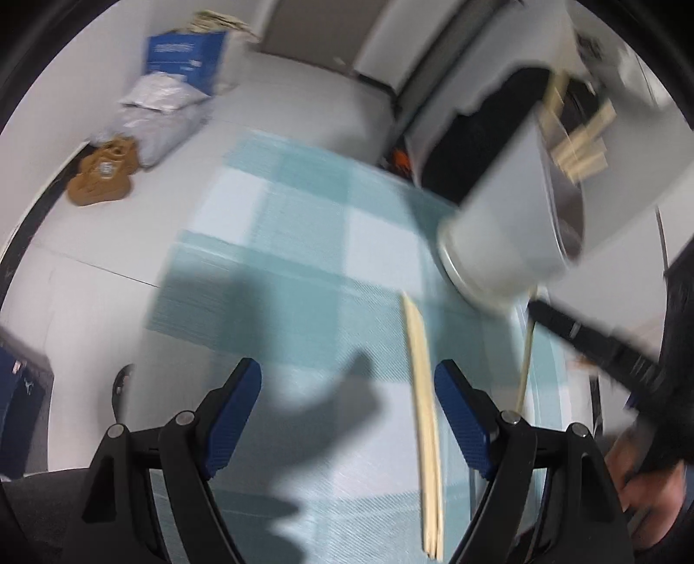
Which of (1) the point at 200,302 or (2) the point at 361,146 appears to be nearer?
(1) the point at 200,302

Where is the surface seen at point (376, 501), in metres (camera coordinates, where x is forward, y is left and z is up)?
(0.122, -0.018, -0.120)

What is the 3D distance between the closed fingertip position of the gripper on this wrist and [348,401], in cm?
3.1

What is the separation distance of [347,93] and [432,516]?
2.02 metres

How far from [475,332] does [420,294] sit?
64 mm

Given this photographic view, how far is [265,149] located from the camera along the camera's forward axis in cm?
21.7

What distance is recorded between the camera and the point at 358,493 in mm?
121

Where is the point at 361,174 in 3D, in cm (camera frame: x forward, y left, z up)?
(25.6, -1.5, 12.6)

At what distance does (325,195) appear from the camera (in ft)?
0.72

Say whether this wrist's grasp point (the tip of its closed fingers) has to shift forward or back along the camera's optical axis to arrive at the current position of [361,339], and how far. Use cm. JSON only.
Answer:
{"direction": "forward", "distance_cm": 4.0}

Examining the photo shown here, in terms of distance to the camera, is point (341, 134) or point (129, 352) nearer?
point (129, 352)

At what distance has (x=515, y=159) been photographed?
15.0cm

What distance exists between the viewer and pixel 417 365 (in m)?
0.17

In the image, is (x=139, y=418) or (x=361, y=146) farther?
(x=361, y=146)

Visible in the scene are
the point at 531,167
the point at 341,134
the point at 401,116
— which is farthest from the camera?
the point at 401,116

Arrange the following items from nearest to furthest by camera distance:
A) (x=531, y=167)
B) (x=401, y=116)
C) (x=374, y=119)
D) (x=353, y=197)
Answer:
(x=531, y=167)
(x=353, y=197)
(x=374, y=119)
(x=401, y=116)

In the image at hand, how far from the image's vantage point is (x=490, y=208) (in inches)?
6.91

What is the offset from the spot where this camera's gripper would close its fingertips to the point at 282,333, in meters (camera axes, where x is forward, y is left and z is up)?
(0.020, 0.037, 0.013)

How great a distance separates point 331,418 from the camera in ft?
0.45

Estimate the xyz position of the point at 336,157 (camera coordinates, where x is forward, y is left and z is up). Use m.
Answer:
(0.254, 0.011, 0.146)

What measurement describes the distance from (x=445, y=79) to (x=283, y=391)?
0.96 metres

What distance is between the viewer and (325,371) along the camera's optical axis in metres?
0.15

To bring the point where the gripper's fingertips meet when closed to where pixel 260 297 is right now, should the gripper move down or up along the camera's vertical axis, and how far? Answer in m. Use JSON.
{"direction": "up", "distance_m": 0.034}

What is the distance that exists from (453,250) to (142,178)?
88.3cm

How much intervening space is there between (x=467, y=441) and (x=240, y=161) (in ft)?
0.81

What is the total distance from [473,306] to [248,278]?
0.641 feet

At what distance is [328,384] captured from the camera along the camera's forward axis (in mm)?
147
